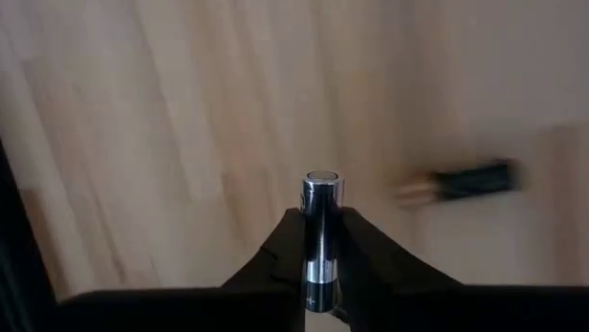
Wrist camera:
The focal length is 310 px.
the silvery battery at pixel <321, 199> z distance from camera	9 centimeters
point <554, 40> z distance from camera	11 centimeters
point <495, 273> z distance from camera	13 centimeters
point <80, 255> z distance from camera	20 centimeters
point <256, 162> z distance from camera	15 centimeters
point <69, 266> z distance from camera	20 centimeters
